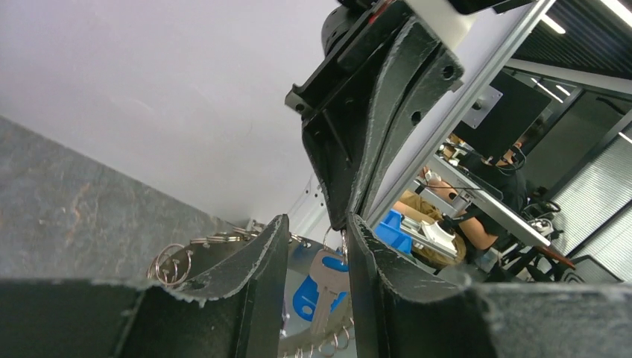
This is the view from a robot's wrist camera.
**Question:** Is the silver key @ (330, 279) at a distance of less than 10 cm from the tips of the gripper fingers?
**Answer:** Yes.

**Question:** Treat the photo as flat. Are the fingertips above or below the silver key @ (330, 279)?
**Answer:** Above.

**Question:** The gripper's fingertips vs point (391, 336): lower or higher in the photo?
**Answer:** Higher.

